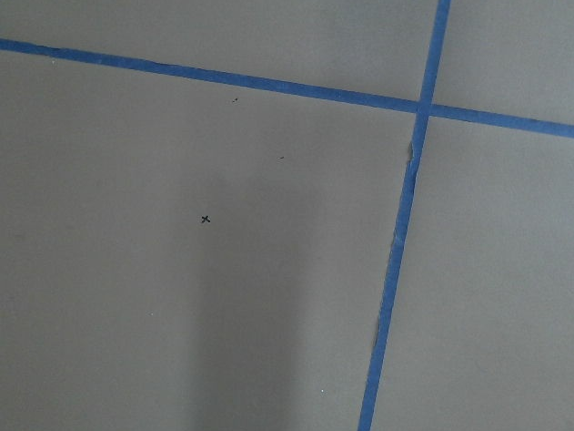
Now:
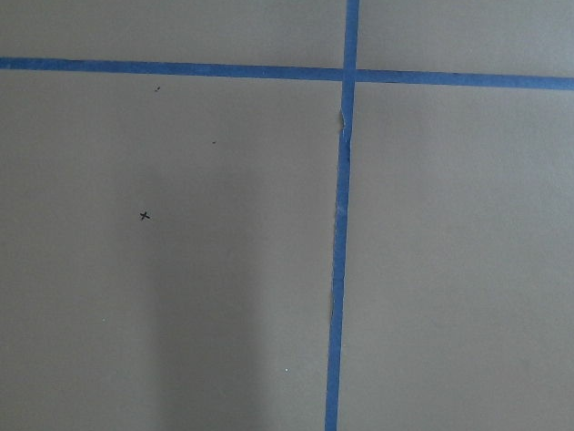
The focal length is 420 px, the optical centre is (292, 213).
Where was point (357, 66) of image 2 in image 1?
[434, 101]
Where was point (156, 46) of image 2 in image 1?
[239, 59]
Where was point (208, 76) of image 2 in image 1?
[285, 94]
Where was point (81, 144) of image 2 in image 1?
[156, 143]
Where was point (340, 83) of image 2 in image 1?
[414, 115]
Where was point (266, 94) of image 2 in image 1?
[340, 117]
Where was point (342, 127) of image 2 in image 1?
[410, 158]
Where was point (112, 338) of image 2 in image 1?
[158, 333]
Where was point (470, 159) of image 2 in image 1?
[537, 207]
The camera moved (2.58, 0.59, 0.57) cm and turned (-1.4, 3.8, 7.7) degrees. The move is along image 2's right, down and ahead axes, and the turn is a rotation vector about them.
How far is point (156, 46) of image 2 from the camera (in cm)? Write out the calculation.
Match in image 1: (239, 59)
Lens distortion: small
Corrected for the turn = (239, 59) rotated by (1.4, -3.8, -7.7) degrees = (188, 56)
Parallax in x = 188 - 156 = 32 px
Pixels from centre = 188 - 292 = -104 px
Depth = (focal length * move right - pixels from centre * move ahead) / parallax = (420 * 2.58 - (-104) * 0.57) / 32 = (1083.6 - (-59.28)) / 32 = 1142.88 / 32 = 35.7 cm
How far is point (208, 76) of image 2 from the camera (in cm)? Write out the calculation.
Match in image 1: (285, 94)
Lens distortion: small
Corrected for the turn = (285, 94) rotated by (1.4, -3.8, -7.7) degrees = (240, 86)
Parallax in x = 240 - 208 = 32 px
Pixels from centre = 240 - 292 = -52 px
Depth = (focal length * move right - pixels from centre * move ahead) / parallax = (420 * 2.58 - (-52) * 0.57) / 32 = (1083.6 - (-29.64)) / 32 = 1113.24 / 32 = 34.8 cm
